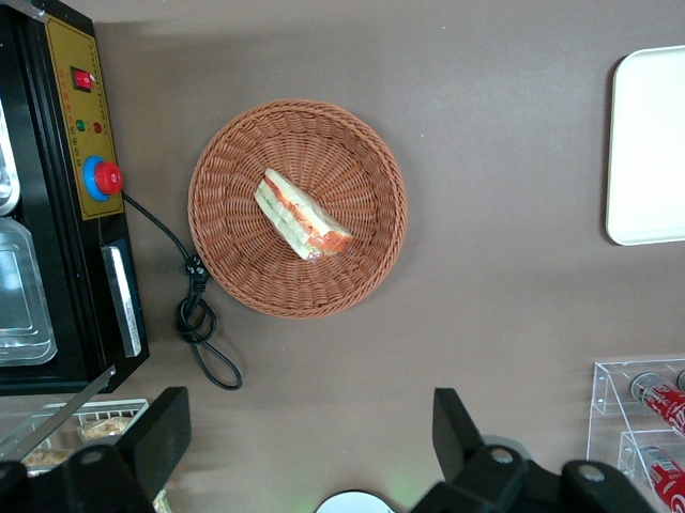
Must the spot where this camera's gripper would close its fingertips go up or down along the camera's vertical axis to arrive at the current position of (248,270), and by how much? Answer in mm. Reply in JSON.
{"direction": "up", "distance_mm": 39}

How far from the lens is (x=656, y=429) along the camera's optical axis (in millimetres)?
683

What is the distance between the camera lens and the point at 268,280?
2.008ft

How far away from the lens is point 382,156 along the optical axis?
532mm

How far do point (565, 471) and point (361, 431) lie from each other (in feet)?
2.099

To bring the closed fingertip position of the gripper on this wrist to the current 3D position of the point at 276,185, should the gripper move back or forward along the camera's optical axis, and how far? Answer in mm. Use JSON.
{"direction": "forward", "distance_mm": 380}

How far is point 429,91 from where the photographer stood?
22.45 inches

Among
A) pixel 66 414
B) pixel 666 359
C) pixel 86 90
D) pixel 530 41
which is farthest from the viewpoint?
pixel 666 359

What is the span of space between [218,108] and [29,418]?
0.572 m

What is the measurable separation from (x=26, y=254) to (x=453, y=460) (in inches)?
22.88

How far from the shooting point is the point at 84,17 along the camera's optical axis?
1.730 feet

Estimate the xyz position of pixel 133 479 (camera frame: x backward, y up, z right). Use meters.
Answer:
(-0.099, -0.052, -0.051)

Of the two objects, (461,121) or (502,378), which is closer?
(461,121)

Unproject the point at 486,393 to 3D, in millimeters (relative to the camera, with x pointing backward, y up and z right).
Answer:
(-674, -215, 230)

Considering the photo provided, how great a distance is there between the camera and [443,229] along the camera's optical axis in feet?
2.014

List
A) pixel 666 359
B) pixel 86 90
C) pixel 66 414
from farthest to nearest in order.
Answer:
pixel 666 359 > pixel 86 90 > pixel 66 414

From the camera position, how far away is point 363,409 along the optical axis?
683mm

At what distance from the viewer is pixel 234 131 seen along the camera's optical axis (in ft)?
1.752

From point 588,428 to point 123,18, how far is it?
3.069 feet

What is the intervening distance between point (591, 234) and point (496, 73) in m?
0.274

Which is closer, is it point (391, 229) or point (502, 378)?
point (391, 229)

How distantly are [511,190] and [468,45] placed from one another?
0.682 feet

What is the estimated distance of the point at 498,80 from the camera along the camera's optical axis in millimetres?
566

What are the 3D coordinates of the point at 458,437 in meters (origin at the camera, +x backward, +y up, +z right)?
(-0.114, -0.049, 0.031)

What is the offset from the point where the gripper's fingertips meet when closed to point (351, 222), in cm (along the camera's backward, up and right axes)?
(-43.6, 10.9, 2.1)

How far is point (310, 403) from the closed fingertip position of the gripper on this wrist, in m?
0.550

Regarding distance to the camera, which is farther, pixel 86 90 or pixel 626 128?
pixel 626 128
